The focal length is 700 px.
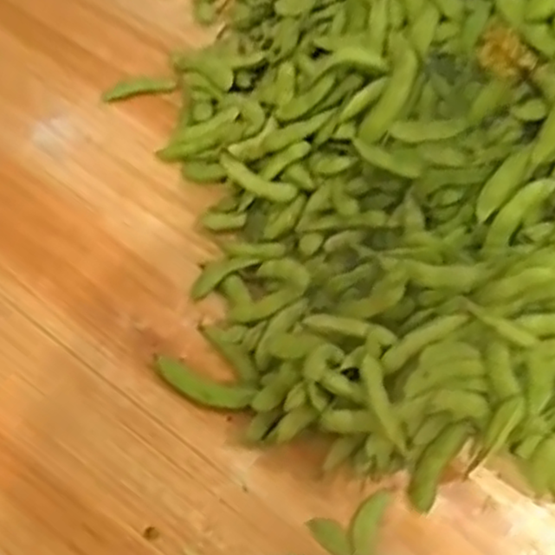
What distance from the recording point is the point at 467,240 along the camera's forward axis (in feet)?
1.389

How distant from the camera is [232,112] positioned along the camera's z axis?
1.618 feet

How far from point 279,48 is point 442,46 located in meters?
0.105

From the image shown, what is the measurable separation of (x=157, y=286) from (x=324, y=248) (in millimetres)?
106

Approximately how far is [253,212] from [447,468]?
0.200 meters

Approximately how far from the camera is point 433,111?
449 millimetres

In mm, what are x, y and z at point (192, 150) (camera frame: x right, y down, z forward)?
(-60, -83, 487)

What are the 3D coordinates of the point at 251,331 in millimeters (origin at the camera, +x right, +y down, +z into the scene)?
(-17, 34, 410)

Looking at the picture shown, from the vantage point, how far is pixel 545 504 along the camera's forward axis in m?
0.392

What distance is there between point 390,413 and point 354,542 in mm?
74

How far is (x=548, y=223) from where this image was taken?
416 millimetres

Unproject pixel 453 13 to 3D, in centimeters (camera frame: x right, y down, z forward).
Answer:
(9.7, -14.6, 44.0)

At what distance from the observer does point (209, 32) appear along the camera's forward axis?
0.579m

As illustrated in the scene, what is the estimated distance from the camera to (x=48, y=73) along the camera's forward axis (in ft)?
1.810

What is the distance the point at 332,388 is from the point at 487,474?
0.114m

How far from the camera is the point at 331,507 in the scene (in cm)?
37.4

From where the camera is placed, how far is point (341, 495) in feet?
1.243

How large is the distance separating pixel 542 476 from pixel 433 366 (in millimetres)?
97
